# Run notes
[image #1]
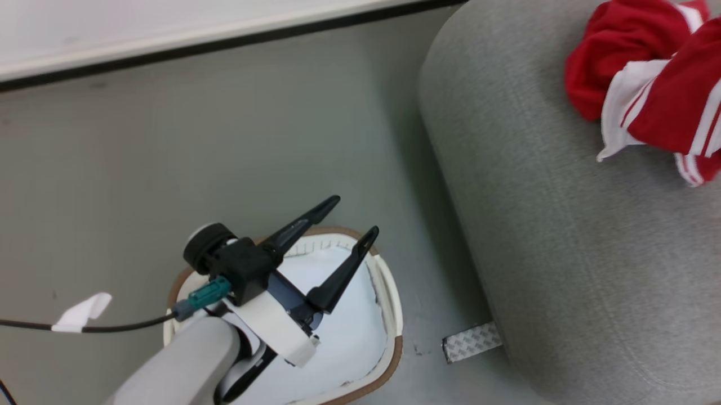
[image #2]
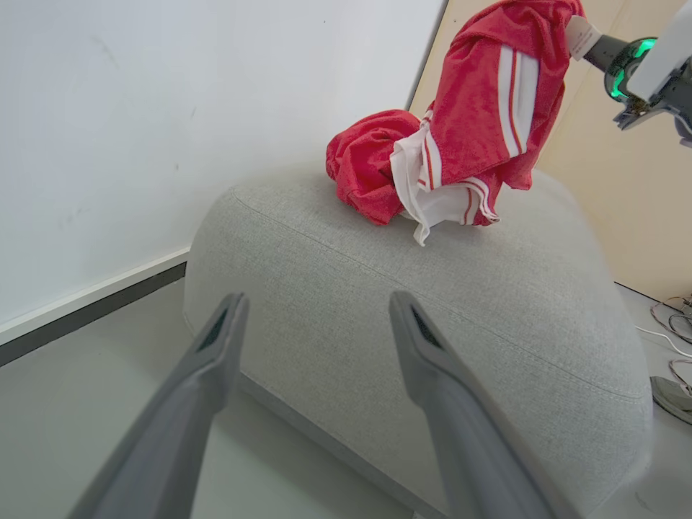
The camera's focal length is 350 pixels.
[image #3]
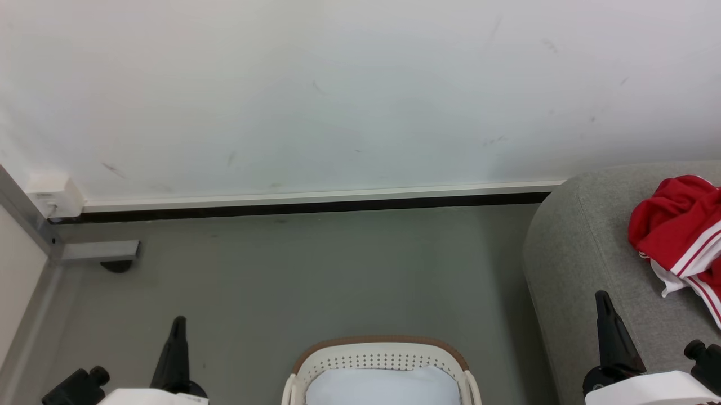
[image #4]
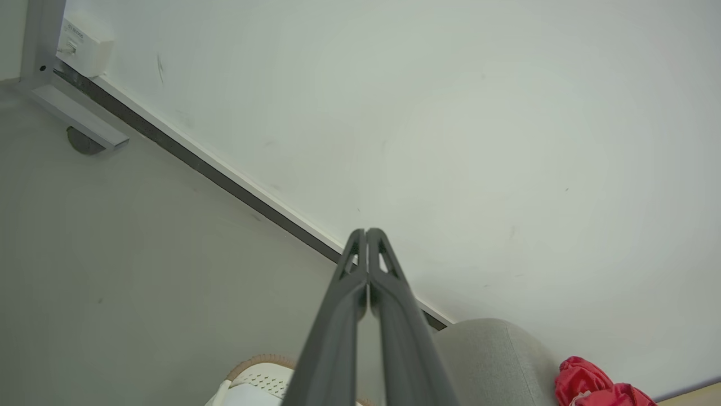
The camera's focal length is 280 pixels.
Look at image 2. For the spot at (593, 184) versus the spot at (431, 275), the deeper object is the spot at (593, 184).
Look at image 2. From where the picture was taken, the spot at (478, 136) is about 0.34 m away.
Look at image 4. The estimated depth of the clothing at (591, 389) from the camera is 0.46 m.
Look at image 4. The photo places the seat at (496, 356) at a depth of 0.55 m.
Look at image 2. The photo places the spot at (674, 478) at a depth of 0.69 m.
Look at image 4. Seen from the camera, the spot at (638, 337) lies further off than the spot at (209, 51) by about 0.42 m.
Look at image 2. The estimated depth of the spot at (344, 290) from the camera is 0.37 m.
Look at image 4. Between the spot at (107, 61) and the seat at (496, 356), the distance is 1.03 m.
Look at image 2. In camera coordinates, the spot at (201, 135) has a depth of 0.63 m.
